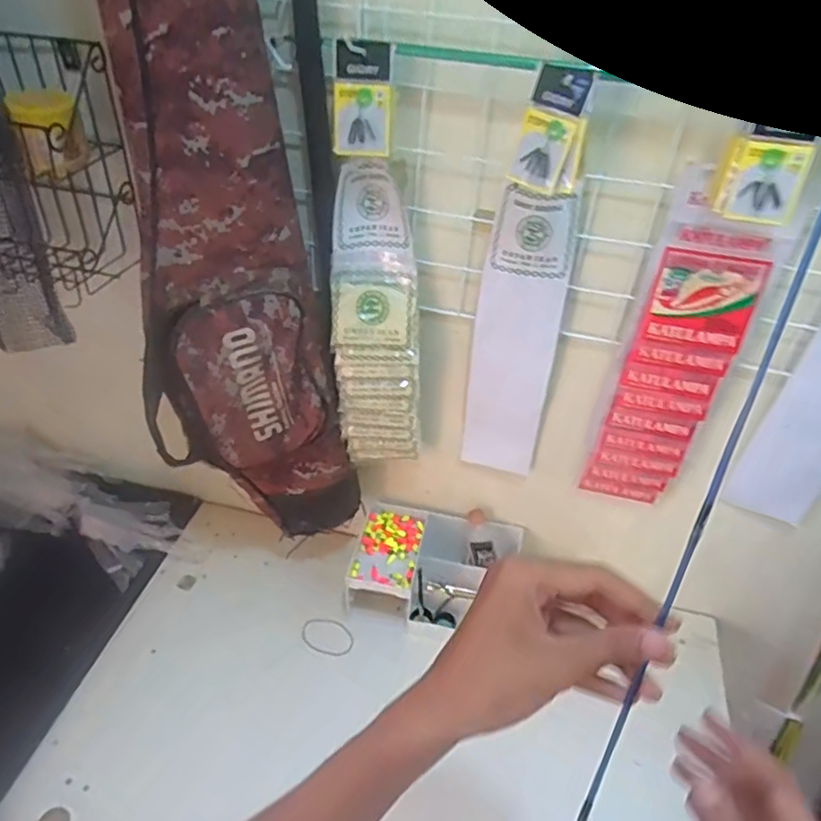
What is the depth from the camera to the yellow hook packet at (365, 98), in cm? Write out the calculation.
Edge pixels: (363, 38), (360, 157)
Actual span parallel to the image plane ≈ 11.0 cm
Span in the image = sqrt((363 - 360)^2 + (157 - 38)^2) = 119 px
Focal length ≈ 640 px
Distance = focal length * actual span / span in the image = 640 * 11.0 / 119 = 59.2 cm
